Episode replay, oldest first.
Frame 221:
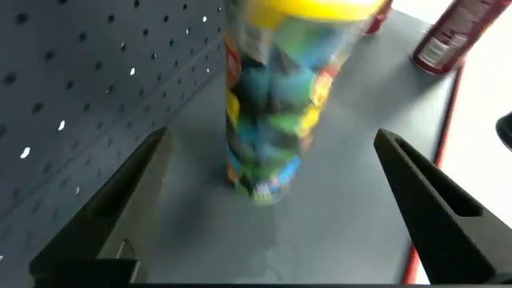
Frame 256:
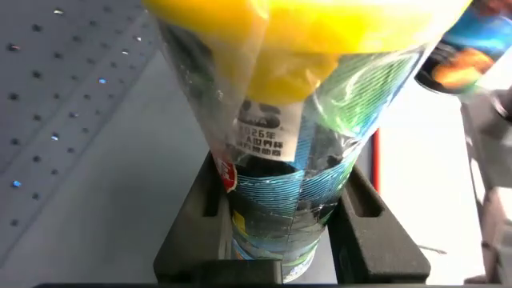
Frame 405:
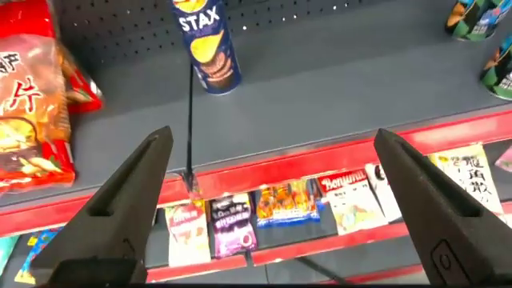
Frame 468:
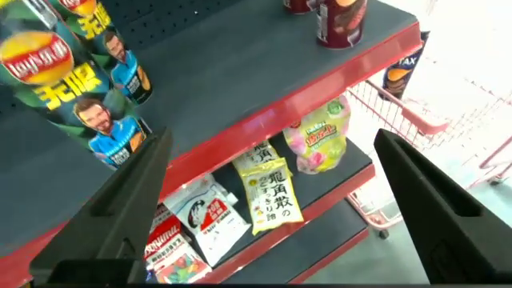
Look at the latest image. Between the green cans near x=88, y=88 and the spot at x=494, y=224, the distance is 27.9 cm.
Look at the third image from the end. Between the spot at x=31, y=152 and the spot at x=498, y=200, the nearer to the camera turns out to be the spot at x=31, y=152.
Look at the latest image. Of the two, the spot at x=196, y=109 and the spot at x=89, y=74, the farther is the spot at x=196, y=109.
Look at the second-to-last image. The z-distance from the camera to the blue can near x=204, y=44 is 33.8 cm.
